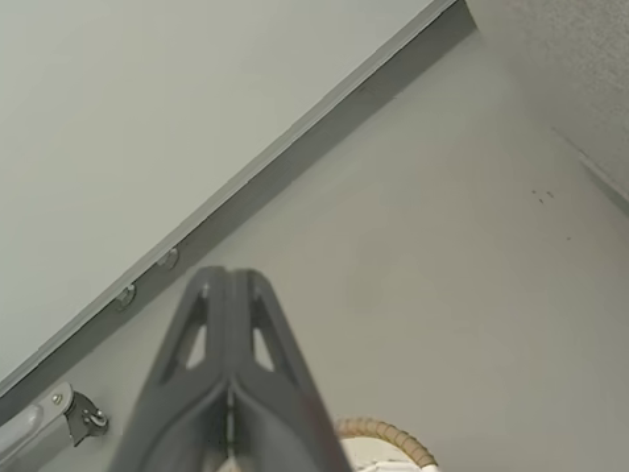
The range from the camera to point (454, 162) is 70.7 cm.
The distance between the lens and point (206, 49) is 69.5 cm.
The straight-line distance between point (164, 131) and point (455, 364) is 40.5 cm.
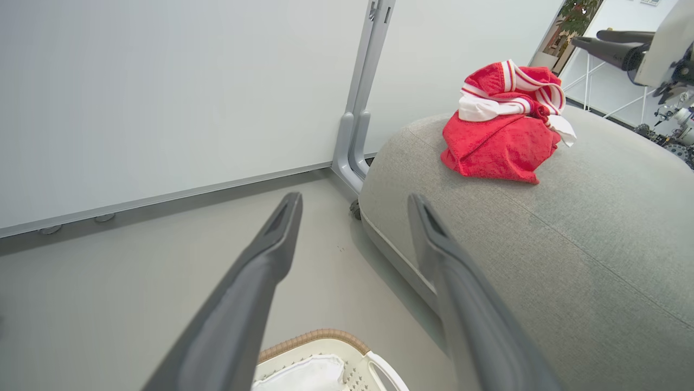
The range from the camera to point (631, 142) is 67.0 cm.
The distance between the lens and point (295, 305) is 51.3 cm.
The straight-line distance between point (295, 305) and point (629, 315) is 49.2 cm.
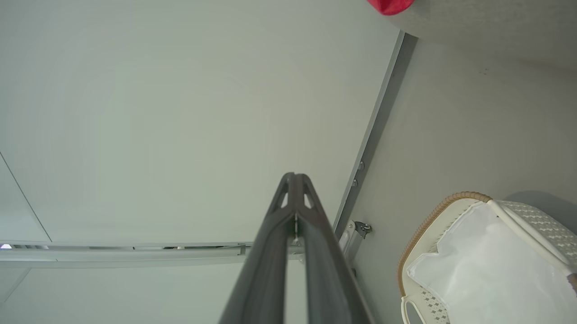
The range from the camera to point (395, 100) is 74.3 cm.
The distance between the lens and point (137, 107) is 63.3 cm.
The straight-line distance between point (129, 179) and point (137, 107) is 27.1 cm.
